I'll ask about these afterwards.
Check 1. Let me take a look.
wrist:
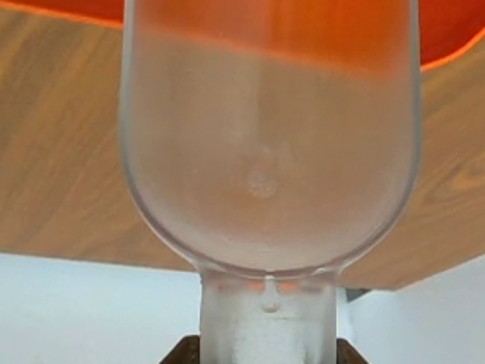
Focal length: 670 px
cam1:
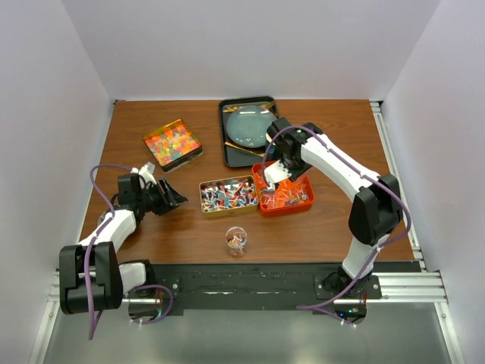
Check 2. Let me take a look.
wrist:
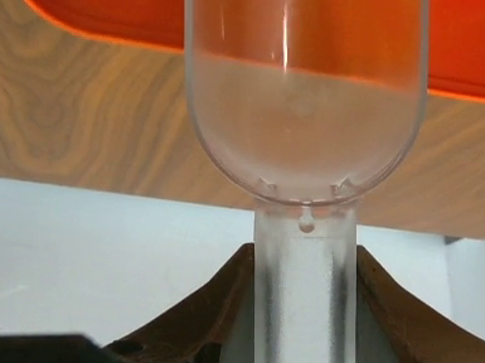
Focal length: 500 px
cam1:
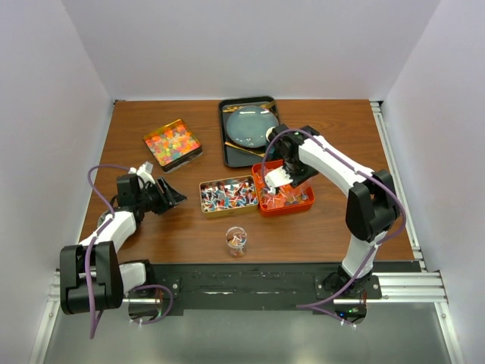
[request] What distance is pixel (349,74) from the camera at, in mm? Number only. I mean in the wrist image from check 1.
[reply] 113
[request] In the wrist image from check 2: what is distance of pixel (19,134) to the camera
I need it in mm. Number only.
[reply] 354
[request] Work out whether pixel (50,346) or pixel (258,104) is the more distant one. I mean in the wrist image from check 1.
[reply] pixel (50,346)
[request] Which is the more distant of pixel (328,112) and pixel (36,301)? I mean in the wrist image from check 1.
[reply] pixel (36,301)
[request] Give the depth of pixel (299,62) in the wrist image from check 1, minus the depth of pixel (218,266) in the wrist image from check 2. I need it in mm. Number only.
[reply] -429
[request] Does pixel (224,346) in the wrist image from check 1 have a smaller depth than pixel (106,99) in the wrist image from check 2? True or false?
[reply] true
